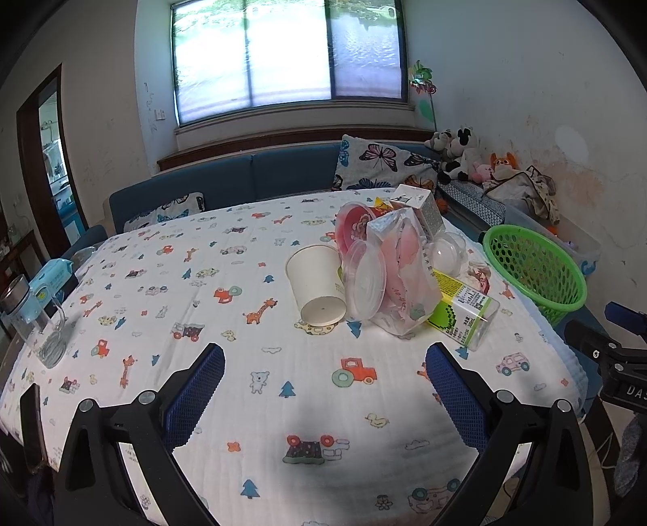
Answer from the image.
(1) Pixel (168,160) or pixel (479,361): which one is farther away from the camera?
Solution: Pixel (168,160)
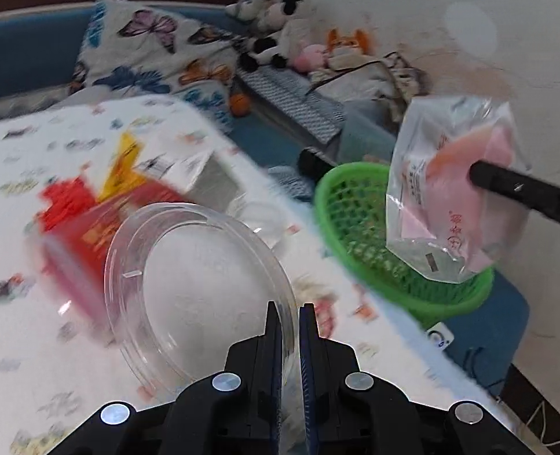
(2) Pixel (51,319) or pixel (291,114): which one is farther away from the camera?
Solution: Pixel (291,114)
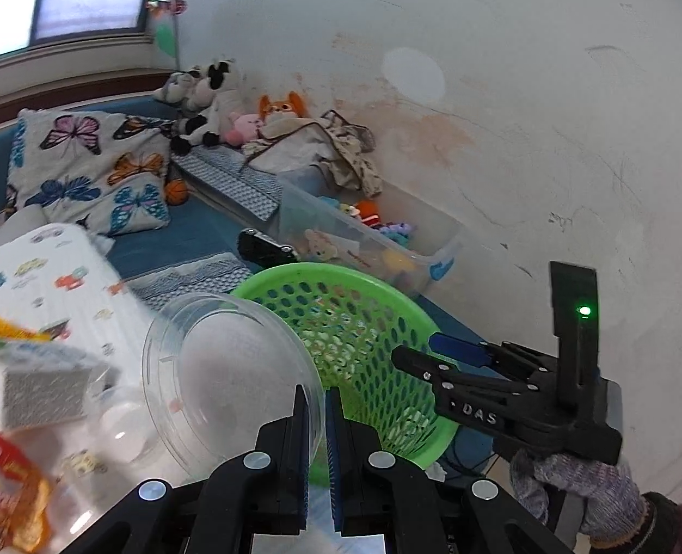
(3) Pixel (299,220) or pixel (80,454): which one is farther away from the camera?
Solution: Pixel (299,220)
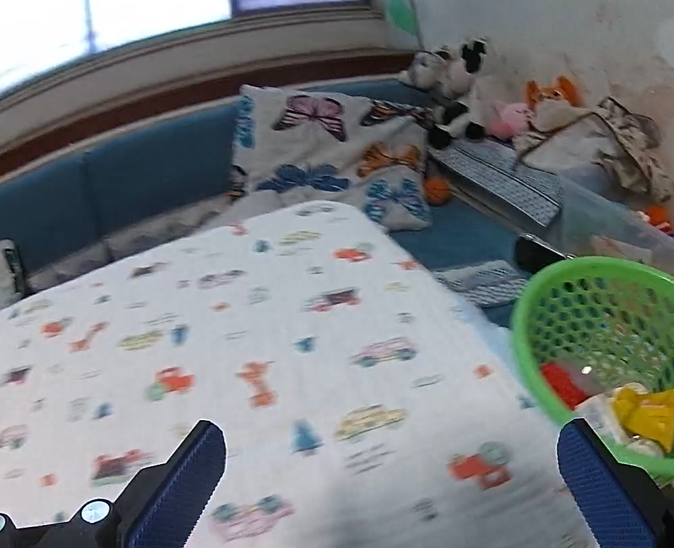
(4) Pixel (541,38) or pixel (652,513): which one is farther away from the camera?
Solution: Pixel (541,38)
